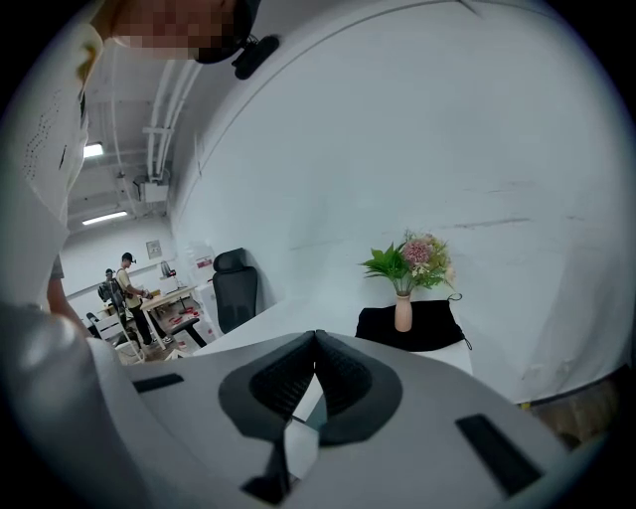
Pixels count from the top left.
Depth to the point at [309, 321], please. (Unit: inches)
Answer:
24.2
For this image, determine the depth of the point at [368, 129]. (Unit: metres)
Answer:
0.434
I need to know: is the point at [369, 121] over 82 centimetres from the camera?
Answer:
no
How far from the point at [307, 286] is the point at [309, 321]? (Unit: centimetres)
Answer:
20.5
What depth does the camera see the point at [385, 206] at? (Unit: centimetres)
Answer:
48.6
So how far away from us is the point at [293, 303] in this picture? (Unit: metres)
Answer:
0.812
